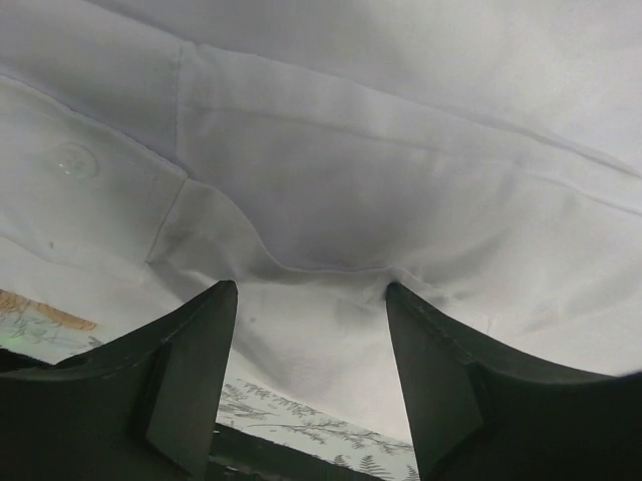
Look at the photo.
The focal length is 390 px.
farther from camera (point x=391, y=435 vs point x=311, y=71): point x=391, y=435
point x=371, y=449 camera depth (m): 0.25
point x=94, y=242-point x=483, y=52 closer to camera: point x=483, y=52
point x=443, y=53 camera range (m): 0.09
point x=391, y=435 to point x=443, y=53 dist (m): 0.20
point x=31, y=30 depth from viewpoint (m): 0.10
